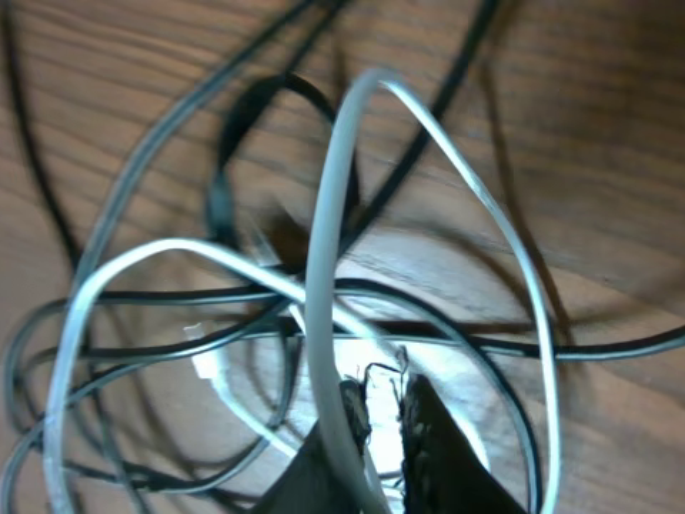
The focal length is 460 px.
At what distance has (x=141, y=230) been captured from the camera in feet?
0.622

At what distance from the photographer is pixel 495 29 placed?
12.7cm

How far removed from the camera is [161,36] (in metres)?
0.165

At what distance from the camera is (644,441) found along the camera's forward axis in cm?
14.0

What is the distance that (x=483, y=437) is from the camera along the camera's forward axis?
6.21 inches

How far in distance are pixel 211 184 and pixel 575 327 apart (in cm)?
13.4

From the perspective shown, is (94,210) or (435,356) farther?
(94,210)

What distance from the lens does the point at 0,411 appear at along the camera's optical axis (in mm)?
253

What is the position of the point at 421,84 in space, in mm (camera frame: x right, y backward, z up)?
(24, -138, 52)

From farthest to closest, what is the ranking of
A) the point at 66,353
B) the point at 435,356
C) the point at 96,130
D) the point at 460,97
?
the point at 66,353
the point at 96,130
the point at 435,356
the point at 460,97

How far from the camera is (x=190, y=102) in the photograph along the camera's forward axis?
168 millimetres

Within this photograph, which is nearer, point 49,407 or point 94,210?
point 94,210

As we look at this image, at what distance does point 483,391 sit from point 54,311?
192mm

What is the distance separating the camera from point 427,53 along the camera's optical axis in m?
0.135

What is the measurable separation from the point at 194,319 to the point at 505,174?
131 mm

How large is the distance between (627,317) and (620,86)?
0.067 meters

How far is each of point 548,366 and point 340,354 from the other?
7.0 cm

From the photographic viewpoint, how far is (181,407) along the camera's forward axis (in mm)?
206

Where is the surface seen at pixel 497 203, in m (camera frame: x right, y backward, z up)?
(0.047, -0.139, 0.016)

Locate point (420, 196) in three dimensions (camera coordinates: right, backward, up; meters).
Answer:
(0.025, -0.147, 0.019)

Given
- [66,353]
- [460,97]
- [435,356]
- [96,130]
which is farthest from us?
[66,353]

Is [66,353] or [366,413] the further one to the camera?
[66,353]

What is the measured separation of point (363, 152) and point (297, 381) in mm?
90
